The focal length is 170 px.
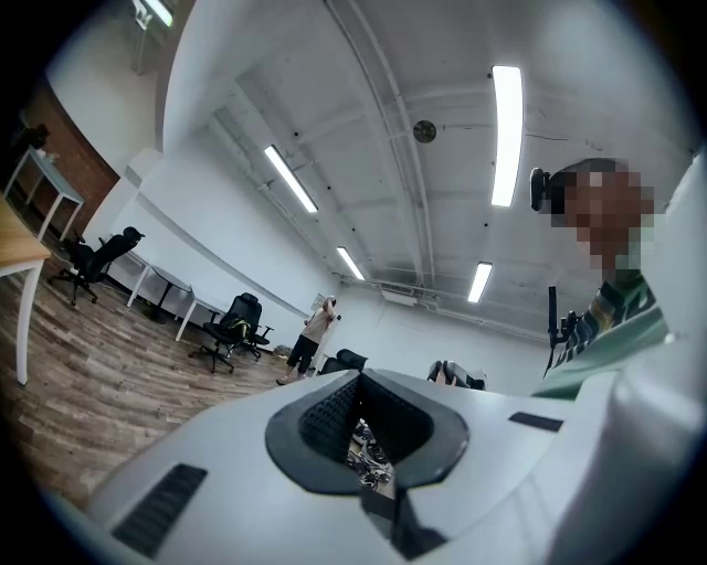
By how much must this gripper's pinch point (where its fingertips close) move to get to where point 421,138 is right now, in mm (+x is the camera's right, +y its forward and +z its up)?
(542, 975, 1307)

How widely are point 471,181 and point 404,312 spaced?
3648mm

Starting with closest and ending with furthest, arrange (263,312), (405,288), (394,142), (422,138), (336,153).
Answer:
(422,138) → (394,142) → (336,153) → (263,312) → (405,288)

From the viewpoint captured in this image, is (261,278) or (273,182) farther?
(261,278)

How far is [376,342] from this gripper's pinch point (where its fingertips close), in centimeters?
483.0

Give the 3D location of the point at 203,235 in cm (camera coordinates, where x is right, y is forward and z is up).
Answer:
(-282.7, 239.8, 94.6)

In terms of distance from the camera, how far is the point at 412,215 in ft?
8.31

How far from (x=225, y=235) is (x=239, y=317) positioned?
1.69m

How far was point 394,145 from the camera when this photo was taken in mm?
1706

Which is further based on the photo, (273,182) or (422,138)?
(273,182)

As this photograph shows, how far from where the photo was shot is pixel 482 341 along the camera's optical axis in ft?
11.67

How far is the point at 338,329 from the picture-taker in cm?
527.6

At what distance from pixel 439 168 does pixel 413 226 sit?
1033 millimetres

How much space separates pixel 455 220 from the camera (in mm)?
2530

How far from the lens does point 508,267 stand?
8.903 feet

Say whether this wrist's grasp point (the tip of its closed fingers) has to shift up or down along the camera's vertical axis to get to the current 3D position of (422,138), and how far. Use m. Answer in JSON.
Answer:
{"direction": "up", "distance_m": 1.305}

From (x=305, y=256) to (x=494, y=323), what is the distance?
5124mm

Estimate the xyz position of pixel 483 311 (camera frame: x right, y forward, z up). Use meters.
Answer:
(3.322, 3.742, -0.665)

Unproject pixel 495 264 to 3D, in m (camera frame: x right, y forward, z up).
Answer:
(2.850, 2.835, 0.455)

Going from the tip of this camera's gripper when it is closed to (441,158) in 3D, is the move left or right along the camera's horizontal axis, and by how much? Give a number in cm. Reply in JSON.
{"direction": "right", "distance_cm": 114.0}

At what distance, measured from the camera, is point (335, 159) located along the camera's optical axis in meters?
2.28

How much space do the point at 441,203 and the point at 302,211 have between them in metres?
2.89

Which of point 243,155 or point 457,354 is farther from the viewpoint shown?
point 457,354

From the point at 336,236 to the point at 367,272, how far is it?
139.5 centimetres

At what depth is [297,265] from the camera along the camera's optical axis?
14.133 feet

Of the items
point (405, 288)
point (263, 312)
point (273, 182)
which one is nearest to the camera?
point (273, 182)

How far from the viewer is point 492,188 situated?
1.78 m
